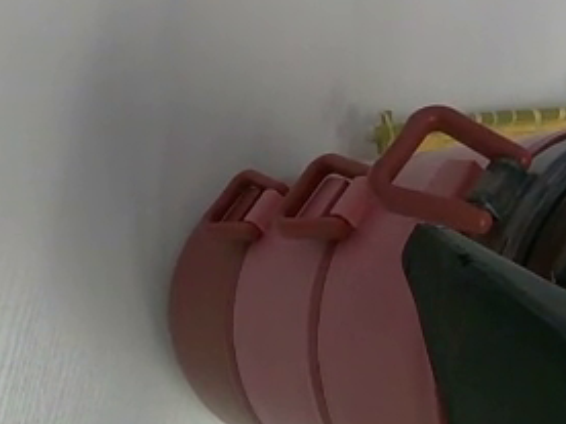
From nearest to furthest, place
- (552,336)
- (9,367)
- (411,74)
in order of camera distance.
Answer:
1. (552,336)
2. (9,367)
3. (411,74)

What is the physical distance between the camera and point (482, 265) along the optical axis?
12.6 cm

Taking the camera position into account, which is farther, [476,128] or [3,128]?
[3,128]

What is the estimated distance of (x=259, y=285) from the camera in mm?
333

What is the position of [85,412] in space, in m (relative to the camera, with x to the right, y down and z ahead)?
(-0.102, 0.103, 0.411)

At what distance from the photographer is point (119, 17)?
0.427m

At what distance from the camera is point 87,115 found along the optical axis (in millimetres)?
416

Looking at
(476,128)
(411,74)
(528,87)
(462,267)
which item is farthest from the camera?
(528,87)

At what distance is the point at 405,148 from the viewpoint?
249mm

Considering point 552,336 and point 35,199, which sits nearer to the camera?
point 552,336

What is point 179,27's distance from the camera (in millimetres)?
444

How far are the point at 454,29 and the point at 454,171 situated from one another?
0.315 m

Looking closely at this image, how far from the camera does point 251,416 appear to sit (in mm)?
369

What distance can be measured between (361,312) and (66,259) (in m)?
0.196

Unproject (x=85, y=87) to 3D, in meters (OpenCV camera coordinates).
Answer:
(-0.106, -0.067, 0.416)

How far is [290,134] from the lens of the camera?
477 millimetres

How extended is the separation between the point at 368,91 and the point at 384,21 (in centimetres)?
4.8

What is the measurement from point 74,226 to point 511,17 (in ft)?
1.115

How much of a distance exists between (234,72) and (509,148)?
248 millimetres

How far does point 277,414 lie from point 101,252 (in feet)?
0.458

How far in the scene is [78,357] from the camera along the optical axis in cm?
41.0

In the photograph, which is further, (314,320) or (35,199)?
(35,199)

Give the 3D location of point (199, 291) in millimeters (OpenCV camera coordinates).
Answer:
(-41, 38, 391)
